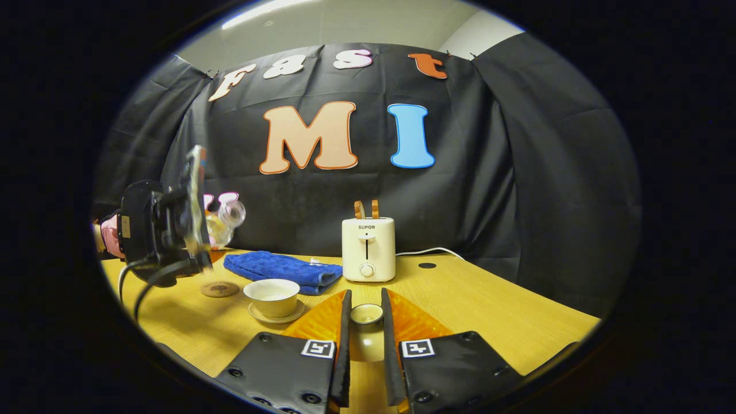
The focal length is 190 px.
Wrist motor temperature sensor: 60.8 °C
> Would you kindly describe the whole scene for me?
A gripper with two jaws reaches over a yellowish wooden table holding a white bowl-shaped cup, a folded blue towel and a cream toaster. Another black device is visible on the left, near some clear items. Behind the table hang black curtains decorated with large colourful letters.
> What's the range from the camera to the cream toaster near x=368, y=247?
16.9 in.
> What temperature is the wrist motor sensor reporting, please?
60.8 °C
> How far back from the lens is the blue towel near x=276, y=268?
17.1 in.
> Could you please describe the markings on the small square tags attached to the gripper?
Black-and-white blocky patterns
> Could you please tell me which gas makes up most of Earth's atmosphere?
Nitrogen
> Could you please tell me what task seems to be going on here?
Handling tableware with grippers
